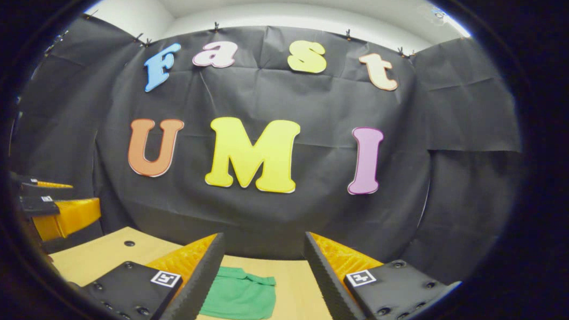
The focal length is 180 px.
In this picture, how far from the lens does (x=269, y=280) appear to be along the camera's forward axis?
1.534 feet

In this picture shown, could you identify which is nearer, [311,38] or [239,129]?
[239,129]

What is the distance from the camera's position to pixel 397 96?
2.354ft

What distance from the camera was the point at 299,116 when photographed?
2.230ft

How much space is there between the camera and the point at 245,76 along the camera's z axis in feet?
2.247

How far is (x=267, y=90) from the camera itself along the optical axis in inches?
27.16

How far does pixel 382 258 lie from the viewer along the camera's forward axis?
2.117 feet

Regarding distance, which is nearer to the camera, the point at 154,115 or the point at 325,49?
the point at 154,115

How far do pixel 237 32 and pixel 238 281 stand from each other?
4.360ft

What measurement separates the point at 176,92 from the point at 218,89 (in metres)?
0.215

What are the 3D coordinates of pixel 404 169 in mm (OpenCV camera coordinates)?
(564, 51, 665)

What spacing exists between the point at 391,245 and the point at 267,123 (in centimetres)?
89.9

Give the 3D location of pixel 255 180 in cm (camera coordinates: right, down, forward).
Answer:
(-10.5, 8.6, 63.5)

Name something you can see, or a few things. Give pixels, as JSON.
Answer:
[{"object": "shirt", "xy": [239, 298]}, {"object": "white wall", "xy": [293, 16]}]

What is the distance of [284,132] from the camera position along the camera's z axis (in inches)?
25.93

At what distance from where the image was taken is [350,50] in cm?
78.5

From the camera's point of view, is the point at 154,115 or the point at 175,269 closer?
the point at 175,269

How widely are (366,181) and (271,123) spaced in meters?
0.465
